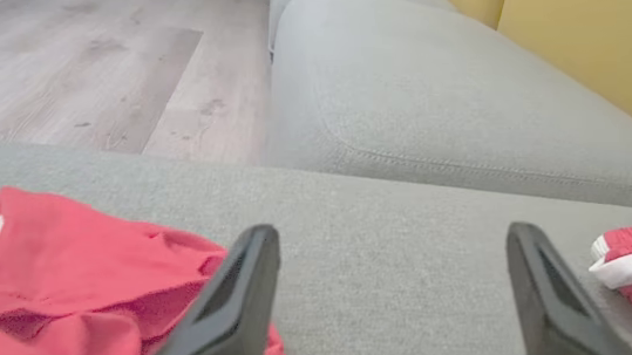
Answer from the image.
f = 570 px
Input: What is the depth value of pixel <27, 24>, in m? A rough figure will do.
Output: I'd say 2.02 m.
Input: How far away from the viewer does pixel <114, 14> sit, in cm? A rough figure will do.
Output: Roughly 232 cm from the viewpoint.
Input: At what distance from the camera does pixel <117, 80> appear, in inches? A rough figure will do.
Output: I'd say 66 in.
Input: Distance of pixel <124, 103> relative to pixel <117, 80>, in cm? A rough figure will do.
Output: That's roughly 19 cm.
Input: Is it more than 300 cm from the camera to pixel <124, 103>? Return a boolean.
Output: False
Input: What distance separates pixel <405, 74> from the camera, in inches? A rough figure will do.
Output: It's roughly 31 in from the lens.
